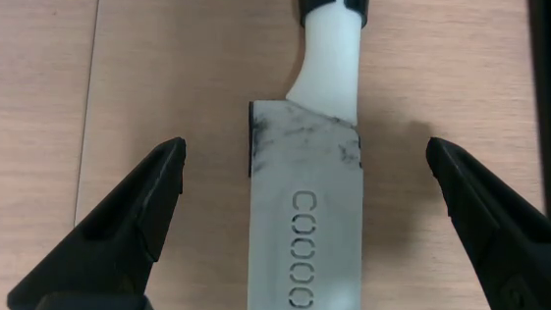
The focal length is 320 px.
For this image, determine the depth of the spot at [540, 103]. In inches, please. About 6.2in
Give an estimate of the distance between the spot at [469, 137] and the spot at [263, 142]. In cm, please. About 10.4cm
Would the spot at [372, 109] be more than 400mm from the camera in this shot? No
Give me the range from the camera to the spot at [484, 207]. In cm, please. About 9.0cm
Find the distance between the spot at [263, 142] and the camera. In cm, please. About 13.2cm
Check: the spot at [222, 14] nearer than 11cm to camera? No
